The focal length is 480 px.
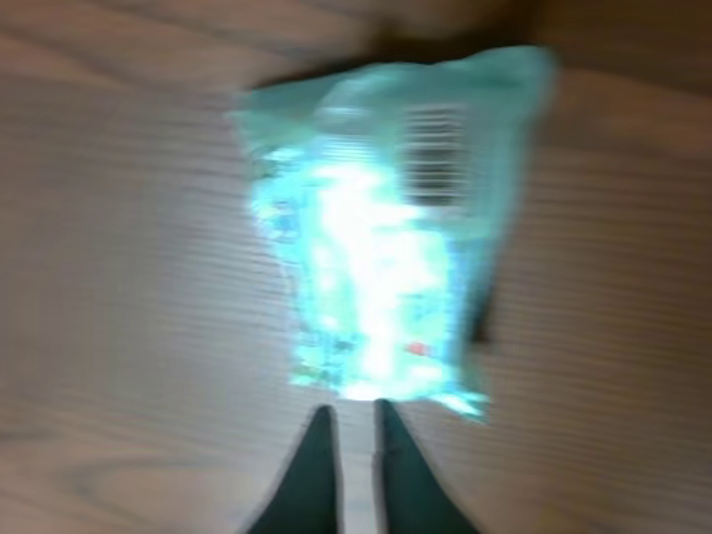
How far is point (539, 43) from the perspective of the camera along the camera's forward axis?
0.133m

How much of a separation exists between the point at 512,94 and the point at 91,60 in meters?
0.128

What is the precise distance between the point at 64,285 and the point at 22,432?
112 mm

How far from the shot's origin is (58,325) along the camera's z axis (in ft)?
0.681

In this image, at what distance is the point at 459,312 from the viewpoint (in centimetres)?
13.9

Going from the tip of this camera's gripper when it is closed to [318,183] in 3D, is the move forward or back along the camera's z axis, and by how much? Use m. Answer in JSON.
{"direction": "forward", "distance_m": 0.030}

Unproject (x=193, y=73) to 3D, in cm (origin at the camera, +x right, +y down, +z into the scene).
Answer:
(-5.1, -6.0, 14.7)

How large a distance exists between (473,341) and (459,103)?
0.100 metres

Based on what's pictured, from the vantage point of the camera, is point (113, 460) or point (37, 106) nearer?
point (37, 106)

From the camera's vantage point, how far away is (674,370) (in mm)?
182

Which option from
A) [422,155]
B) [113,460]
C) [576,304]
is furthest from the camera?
[113,460]

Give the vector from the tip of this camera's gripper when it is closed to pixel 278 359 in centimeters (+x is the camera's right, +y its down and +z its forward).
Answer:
(-3.0, 0.5, 10.8)

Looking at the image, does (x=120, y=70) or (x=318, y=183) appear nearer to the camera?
(x=318, y=183)

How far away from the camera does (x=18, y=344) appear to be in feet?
0.710

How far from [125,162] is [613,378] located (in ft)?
0.649

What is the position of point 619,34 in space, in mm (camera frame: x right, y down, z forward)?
(71, -63, 130)

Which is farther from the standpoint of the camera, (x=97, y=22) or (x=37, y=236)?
(x=37, y=236)

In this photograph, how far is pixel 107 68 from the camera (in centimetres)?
14.9

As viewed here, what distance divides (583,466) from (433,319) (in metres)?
0.131

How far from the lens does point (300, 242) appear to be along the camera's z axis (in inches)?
5.32

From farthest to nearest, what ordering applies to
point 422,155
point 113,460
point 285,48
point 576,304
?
point 113,460 → point 576,304 → point 285,48 → point 422,155

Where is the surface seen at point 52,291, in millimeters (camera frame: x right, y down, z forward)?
(-128, 10, 198)

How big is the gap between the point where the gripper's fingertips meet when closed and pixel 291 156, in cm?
7.2

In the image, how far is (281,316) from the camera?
0.191 metres

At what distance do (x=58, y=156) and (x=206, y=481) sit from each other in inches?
6.98

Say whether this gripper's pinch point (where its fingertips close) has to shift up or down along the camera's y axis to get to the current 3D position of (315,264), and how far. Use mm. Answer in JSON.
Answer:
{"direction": "up", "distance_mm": 35}

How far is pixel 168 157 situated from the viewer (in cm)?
16.2
